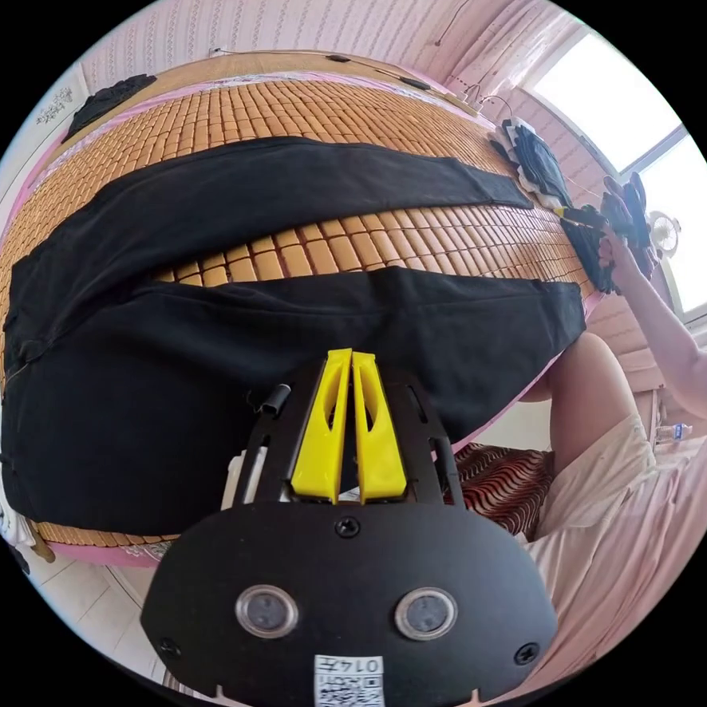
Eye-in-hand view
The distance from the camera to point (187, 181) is 17 centimeters.
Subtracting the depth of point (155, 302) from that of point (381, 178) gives 11 centimeters.
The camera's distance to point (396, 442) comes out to 8 centimeters.
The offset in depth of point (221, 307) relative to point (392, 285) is -5 centimeters.
